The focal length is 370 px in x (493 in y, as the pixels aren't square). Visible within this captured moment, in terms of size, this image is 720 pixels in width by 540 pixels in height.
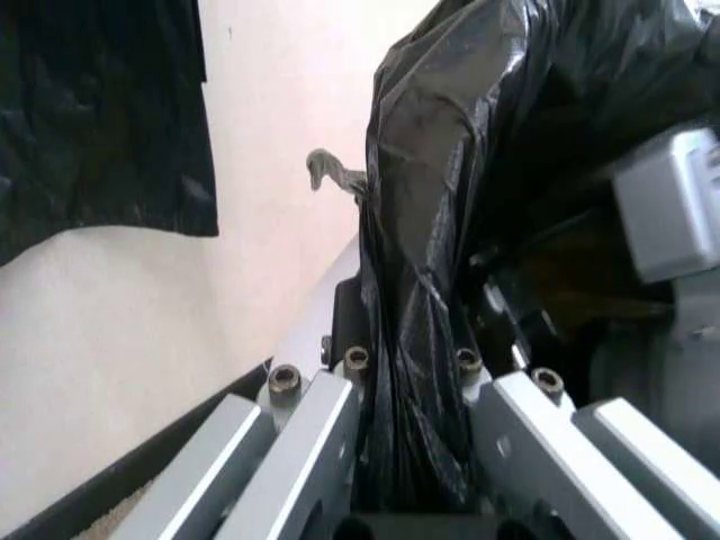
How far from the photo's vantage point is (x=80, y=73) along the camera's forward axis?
0.318m

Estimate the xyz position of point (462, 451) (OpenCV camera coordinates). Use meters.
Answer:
(0.026, 0.033, 0.088)

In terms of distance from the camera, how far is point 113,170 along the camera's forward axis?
0.360 metres

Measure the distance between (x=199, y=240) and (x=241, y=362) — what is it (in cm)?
18.9

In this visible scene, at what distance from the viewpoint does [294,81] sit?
1.657ft

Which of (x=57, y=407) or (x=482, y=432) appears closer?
(x=482, y=432)

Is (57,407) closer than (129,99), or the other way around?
(129,99)

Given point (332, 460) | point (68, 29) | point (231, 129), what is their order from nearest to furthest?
point (332, 460) < point (68, 29) < point (231, 129)

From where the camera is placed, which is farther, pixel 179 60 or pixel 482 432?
pixel 179 60

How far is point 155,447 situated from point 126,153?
0.335 metres

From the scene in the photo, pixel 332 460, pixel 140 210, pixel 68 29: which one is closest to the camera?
pixel 332 460

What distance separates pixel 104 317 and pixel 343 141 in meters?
0.390

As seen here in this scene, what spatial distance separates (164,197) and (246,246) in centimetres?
17.2

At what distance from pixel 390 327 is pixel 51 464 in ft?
1.735

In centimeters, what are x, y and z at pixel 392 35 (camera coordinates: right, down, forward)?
(5.9, -30.2, 60.9)

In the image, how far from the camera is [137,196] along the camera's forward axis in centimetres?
37.5

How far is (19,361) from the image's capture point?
0.379m

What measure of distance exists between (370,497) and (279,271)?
1.734ft

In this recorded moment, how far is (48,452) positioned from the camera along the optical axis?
42.7 cm

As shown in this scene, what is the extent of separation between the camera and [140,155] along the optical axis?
0.356m

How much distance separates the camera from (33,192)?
339 millimetres

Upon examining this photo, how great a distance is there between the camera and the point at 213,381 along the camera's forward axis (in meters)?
0.572

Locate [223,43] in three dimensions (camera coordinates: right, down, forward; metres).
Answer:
(-0.157, -0.203, 0.421)
